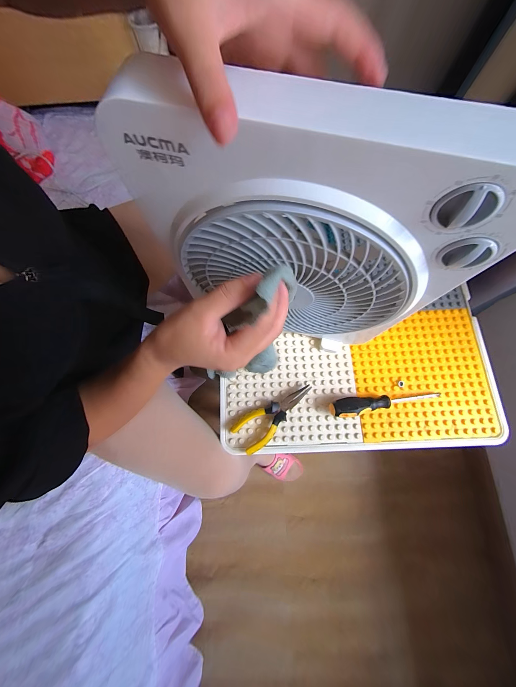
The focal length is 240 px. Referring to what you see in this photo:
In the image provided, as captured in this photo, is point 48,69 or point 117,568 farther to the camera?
point 48,69

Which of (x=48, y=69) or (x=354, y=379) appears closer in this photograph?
(x=354, y=379)

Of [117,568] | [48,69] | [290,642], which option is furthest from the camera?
[290,642]

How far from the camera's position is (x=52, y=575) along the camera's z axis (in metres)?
0.406

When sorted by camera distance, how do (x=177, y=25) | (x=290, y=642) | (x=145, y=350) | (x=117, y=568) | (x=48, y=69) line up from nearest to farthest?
(x=177, y=25) < (x=145, y=350) < (x=117, y=568) < (x=48, y=69) < (x=290, y=642)

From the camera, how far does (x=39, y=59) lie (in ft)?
1.732

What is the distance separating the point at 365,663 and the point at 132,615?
0.791 meters

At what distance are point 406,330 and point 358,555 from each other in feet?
2.244

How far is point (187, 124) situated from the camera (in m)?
0.147

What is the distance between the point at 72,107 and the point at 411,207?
3.182 feet

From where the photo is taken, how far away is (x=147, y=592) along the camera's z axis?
0.471 metres

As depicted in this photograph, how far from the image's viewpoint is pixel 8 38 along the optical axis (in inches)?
19.35

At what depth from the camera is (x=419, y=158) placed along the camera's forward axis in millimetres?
134

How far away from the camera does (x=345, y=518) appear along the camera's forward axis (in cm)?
74.0

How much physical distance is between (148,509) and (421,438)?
1.812 ft

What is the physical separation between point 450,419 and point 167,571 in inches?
26.46

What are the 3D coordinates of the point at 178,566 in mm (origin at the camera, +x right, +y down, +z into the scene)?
(-199, 561, 594)

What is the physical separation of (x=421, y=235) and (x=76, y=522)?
2.153ft

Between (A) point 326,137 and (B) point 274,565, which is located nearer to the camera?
(A) point 326,137

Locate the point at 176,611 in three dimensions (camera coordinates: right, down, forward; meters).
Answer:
(-0.191, 0.629, 0.555)

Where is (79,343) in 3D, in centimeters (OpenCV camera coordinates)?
(-25.6, 0.0, 33.9)

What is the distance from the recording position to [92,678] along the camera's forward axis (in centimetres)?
38.1

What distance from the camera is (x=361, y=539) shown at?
0.712 m
